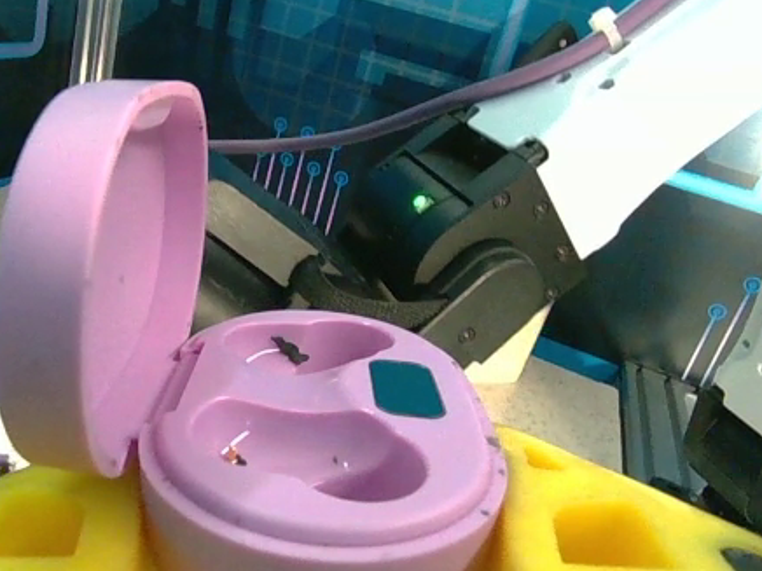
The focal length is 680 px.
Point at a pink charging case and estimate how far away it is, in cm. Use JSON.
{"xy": [322, 467], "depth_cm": 7.7}
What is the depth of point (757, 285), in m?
0.671
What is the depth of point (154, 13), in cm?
85.7
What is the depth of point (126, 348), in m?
0.088
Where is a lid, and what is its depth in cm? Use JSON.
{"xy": [124, 275], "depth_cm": 8.8}
